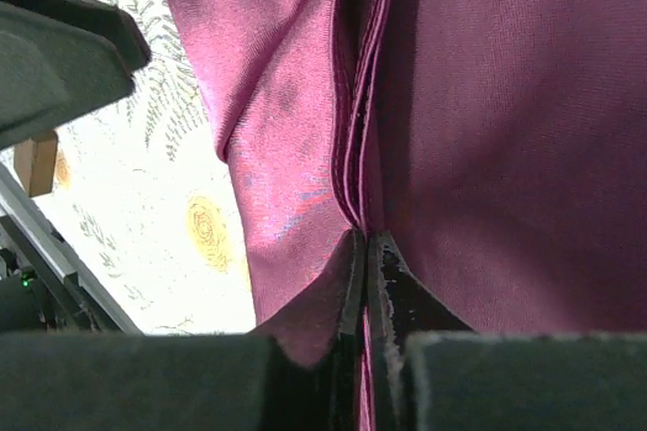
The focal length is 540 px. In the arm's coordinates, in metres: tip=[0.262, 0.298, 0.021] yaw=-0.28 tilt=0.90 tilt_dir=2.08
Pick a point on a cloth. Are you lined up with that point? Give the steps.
Cloth: pixel (574, 31)
Going straight down, the gripper lands at: (400, 227)
Offset right in the picture ≈ 0.047 m
Offset up in the picture ≈ 0.058 m
Picture right, in the arm's axes = (cos(yaw), sin(yaw)) = (cos(-0.28), sin(-0.28)) = (0.961, -0.276)
Picture up, in the arm's axes = (-sin(yaw), cos(yaw)) = (0.276, 0.961)
Move = offset right × picture right + offset up × picture up = 0.047 × (0.961, -0.276) + 0.058 × (0.276, 0.961) = (0.061, 0.043) m
Goal = tip + move = (0.262, 0.298) + (0.061, 0.043) = (0.323, 0.341) m
Length of the move = √(0.061² + 0.043²) = 0.075 m
Lined up (within 0.02 m)? 0.075 ≥ 0.02, so no
